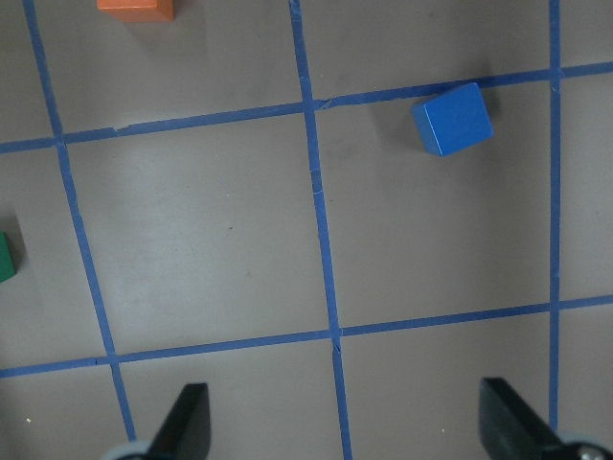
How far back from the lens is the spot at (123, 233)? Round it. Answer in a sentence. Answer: It's about 0.46 m away.
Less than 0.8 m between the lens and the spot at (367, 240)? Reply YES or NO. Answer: YES
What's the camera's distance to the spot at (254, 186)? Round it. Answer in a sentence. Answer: I'd say 0.45 m.
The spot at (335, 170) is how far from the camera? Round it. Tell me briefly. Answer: Approximately 0.44 m.
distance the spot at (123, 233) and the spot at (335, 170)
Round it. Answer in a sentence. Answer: It's about 0.23 m.
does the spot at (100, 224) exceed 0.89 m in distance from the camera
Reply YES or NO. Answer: NO
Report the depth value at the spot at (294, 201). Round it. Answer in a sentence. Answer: I'd estimate 0.45 m.
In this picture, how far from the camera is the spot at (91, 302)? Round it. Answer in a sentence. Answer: Its depth is about 0.47 m.
